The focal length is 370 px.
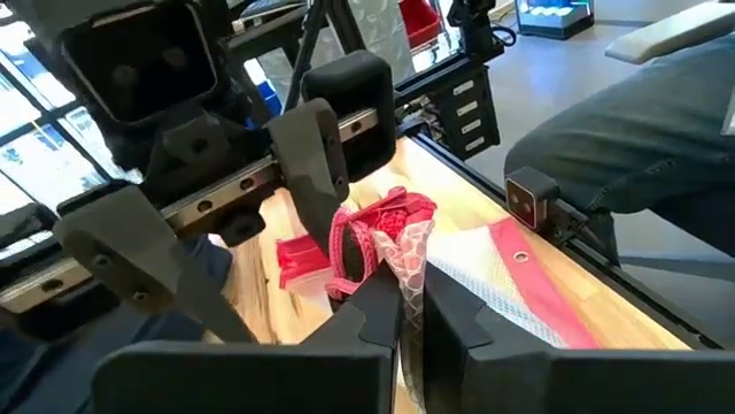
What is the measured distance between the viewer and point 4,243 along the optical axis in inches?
5.08

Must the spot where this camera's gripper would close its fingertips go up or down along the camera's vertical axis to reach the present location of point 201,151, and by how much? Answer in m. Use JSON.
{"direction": "up", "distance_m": 0.045}

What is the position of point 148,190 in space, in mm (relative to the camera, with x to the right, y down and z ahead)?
(-94, -8, 156)

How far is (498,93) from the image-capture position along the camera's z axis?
81.10 inches

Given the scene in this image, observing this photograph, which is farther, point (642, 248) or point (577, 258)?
point (642, 248)

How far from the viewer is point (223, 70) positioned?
0.16 m

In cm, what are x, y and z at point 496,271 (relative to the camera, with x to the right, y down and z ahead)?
(11.6, 5.7, 34.3)

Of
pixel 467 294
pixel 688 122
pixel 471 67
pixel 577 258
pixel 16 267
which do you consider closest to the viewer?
pixel 467 294

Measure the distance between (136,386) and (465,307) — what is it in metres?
0.06

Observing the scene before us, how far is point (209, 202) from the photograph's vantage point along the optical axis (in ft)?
0.55

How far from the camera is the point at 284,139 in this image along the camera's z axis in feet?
0.52

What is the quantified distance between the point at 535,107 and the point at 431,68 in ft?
4.15

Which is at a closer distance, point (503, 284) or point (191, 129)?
point (191, 129)

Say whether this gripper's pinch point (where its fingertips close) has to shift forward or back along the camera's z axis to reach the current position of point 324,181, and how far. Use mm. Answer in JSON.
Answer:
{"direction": "forward", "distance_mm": 49}

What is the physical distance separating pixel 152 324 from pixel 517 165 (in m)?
0.57

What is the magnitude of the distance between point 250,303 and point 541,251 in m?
0.33

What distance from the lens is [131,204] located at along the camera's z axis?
135mm

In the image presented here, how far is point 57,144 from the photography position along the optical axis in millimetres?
2488

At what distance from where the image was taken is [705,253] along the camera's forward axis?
2.904 ft

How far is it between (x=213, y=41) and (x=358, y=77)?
0.07 m

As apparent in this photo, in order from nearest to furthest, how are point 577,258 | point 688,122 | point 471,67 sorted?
point 577,258
point 688,122
point 471,67

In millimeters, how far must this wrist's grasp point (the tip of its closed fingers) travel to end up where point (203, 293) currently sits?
73

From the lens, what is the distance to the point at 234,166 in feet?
0.57

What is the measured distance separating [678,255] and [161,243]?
1142 millimetres

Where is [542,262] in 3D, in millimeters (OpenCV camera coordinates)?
(156, 48, 336)

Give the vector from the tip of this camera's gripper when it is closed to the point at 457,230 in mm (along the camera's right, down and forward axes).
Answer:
(85, 3, 297)

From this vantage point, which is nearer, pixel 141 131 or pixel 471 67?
pixel 141 131
